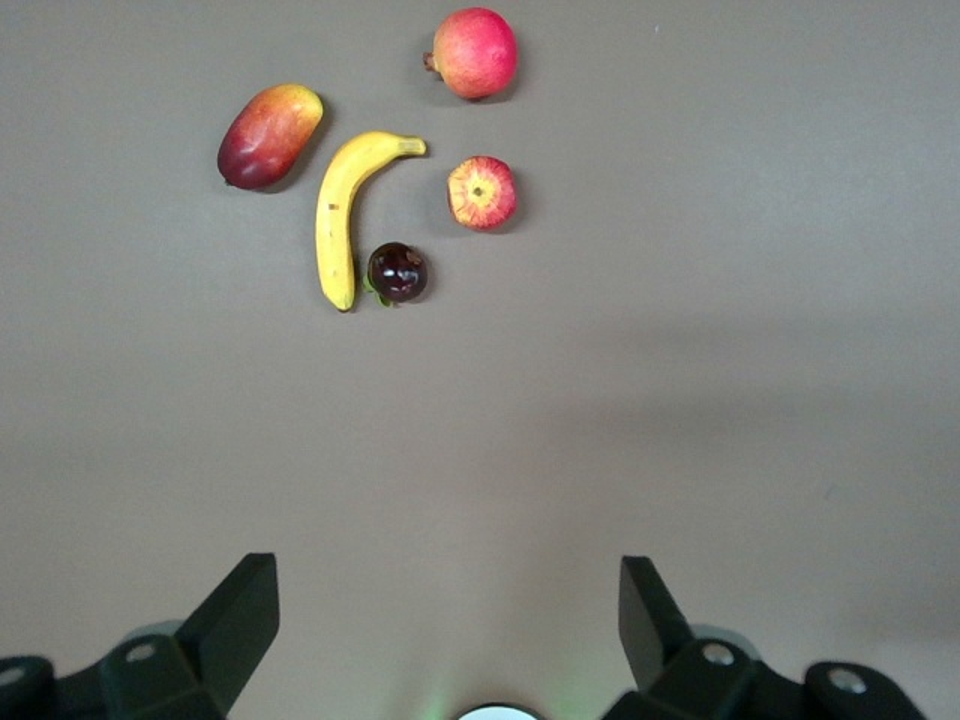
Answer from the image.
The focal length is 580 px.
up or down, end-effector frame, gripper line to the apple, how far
7.5 in up.
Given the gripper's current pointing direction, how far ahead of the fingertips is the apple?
Estimated 15.7 in.
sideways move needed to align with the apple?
Maybe 0.2 in right.
